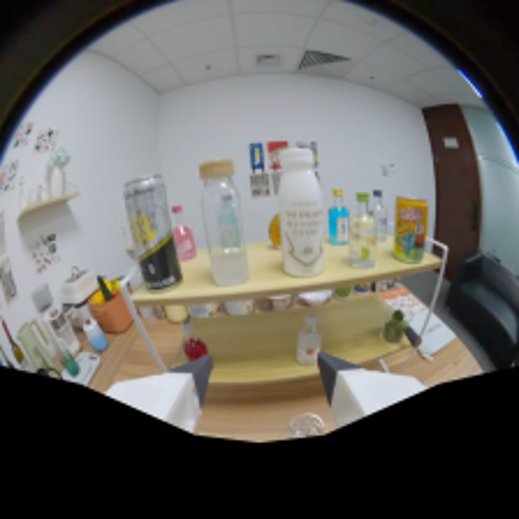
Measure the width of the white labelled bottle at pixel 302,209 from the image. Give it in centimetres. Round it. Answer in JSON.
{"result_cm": 5}
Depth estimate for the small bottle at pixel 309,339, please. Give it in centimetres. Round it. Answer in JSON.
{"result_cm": 28}
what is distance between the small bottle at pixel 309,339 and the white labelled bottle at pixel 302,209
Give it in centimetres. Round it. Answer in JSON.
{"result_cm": 19}
